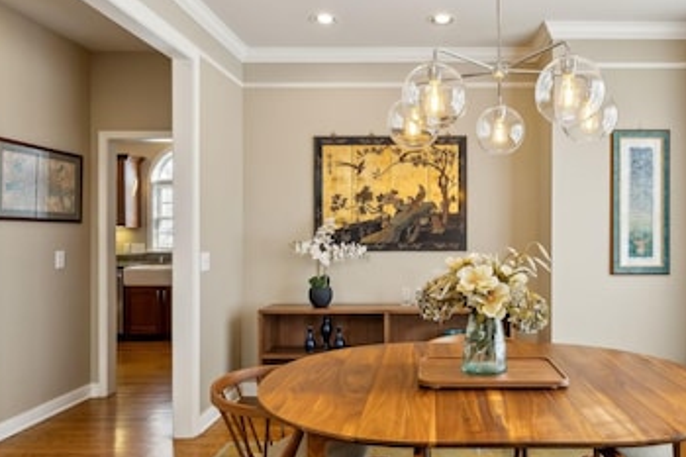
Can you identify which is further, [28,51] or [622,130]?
[28,51]

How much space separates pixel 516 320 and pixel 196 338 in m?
2.39

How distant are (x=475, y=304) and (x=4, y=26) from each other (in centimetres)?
361

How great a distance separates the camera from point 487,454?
10.1ft

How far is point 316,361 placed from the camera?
2384mm

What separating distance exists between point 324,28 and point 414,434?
318 cm

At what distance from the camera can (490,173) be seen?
13.9 ft

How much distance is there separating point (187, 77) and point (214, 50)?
0.42m

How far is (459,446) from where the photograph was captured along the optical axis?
1.37 metres

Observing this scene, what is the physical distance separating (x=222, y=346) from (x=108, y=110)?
2072 mm

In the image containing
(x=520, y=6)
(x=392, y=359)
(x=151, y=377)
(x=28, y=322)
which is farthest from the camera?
(x=151, y=377)

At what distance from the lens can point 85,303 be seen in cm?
472

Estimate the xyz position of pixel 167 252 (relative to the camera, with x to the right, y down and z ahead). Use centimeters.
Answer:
(-222, 32, 792)

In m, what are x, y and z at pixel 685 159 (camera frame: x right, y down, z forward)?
(2.33, -0.47, 3.44)

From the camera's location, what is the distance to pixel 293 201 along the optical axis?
4.51 m

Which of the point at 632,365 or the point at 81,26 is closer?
the point at 632,365

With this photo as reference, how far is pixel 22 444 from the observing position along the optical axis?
374 centimetres

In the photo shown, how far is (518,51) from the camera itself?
4.10 m

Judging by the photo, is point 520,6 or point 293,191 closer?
point 520,6

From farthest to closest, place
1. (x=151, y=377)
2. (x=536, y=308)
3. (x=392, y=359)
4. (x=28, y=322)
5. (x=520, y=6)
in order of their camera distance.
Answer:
(x=151, y=377), (x=28, y=322), (x=520, y=6), (x=392, y=359), (x=536, y=308)

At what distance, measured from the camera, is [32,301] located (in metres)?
4.18

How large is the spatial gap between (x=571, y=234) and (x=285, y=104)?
2.40 metres

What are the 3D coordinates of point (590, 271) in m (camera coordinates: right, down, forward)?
(1.70, 0.30, 3.57)
